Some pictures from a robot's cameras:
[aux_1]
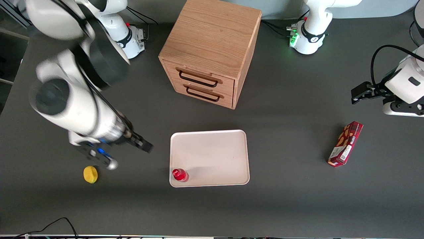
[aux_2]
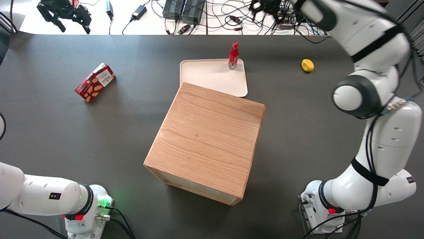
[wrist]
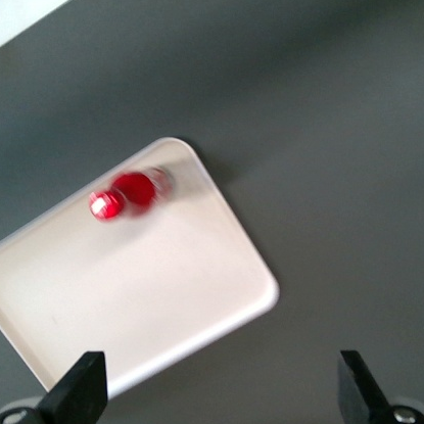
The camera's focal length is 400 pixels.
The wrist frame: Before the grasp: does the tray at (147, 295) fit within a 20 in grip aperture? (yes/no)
yes
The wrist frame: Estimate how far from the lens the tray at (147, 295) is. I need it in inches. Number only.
21.3
